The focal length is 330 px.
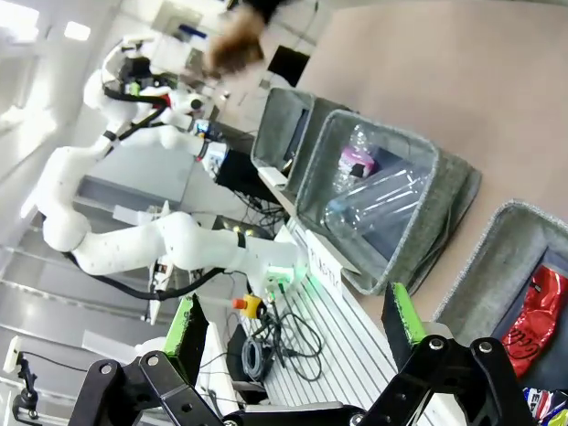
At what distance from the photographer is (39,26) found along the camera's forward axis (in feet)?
6.78

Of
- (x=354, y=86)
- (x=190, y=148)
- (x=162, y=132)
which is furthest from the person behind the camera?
(x=190, y=148)

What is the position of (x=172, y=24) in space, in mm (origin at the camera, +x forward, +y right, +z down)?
(4545, -1777, -3024)

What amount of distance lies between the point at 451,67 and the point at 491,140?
0.571 feet

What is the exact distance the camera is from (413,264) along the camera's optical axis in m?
0.42

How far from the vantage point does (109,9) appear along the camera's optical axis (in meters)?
3.82

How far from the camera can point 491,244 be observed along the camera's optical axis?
302 millimetres

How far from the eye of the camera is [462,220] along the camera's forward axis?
419mm

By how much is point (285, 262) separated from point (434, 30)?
0.73m

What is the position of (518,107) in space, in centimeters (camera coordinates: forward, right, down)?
(36.8, 32.6, -14.9)

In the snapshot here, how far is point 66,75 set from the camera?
3344 mm

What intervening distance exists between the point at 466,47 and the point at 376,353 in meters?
0.63

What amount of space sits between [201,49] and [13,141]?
11.288ft

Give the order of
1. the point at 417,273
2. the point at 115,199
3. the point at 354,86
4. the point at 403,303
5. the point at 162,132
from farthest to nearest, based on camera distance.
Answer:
the point at 115,199 > the point at 162,132 > the point at 354,86 > the point at 417,273 > the point at 403,303

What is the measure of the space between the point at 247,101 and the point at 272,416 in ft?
6.36

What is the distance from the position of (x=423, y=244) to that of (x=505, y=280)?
0.12 m

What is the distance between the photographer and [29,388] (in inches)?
17.29

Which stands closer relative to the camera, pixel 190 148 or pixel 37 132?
pixel 190 148

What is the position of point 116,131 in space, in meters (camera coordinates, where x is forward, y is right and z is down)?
(0.867, -0.485, -0.239)

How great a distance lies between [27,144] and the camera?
9.393 feet

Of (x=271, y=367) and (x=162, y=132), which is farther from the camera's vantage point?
(x=162, y=132)

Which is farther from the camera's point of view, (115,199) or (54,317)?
(115,199)

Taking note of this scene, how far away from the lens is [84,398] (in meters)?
0.07
